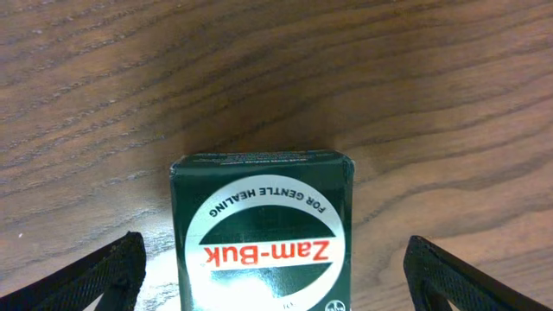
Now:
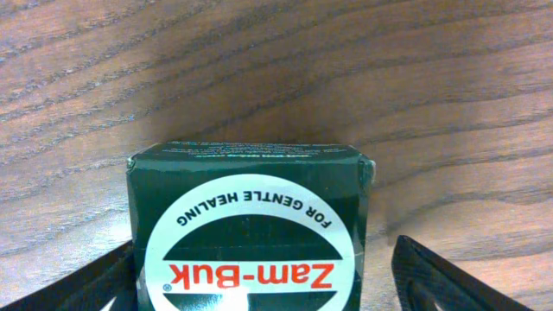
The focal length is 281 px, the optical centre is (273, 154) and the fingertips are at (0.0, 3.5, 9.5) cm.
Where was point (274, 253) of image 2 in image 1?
[283, 234]
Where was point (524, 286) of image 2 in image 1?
[481, 256]
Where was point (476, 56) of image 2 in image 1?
[429, 77]
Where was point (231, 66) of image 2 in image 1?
[240, 92]
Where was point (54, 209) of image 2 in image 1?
[98, 214]
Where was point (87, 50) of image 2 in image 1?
[126, 84]
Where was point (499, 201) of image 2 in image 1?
[455, 189]
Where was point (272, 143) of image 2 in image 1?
[276, 151]
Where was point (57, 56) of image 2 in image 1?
[102, 90]
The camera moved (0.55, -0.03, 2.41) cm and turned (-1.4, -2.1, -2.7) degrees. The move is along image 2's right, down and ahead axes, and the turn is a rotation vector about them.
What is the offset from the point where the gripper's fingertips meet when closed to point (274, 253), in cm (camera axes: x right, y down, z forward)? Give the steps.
In image 1: (283, 234)
Lens distortion: small
Corrected for the turn = (283, 234) rotated by (1.4, 2.1, 2.7) degrees = (290, 227)
Disparity in y = 227 - 253 = -26 px
Pixels from centre = 227 - 154 = 73 px
Depth = (focal length * move down - pixels from centre * move ahead) / disparity = (281 * (-0.03) - 73 * 2.41) / (-26) = (-8.43 - 175.93) / (-26) = -184.36 / (-26) = 7.1 cm
Right of the camera = (x - centre x) * depth / focal length = (274 - 273) * 7.1 / 281 = 0.0 cm
Down from the camera = (y - centre y) * depth / focal length = (253 - 154) * 7.1 / 281 = 2.5 cm
From the fingertips = (right, down, depth) - fingertips = (0.0, 2.5, 7.1) - (0.0, 3.5, 9.5) = (0.0, -1.0, -2.4) cm
Between the fingers? no
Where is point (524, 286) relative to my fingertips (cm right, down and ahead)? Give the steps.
In image 1: (481, 256)
Lens distortion: small
Corrected for the turn = (481, 256) rotated by (1.4, 2.1, 2.7) degrees = (490, 261)
Disparity in x = 490 - 524 = -34 px
Pixels from centre = 490 - 273 = 217 px
Depth = (focal length * move right - pixels from centre * move ahead) / disparity = (281 * 0.55 - 217 * 2.41) / (-34) = (154.55 - 522.97) / (-34) = -368.42 / (-34) = 10.8 cm
Right of the camera = (x - centre x) * depth / focal length = (524 - 273) * 10.8 / 281 = 9.6 cm
Down from the camera = (y - centre y) * depth / focal length = (286 - 154) * 10.8 / 281 = 5.1 cm
From the fingertips = (right, down, depth) - fingertips = (9.6, 5.1, 10.8) - (0.0, 3.5, 9.5) = (9.6, 1.6, 1.3) cm
Between the fingers? no
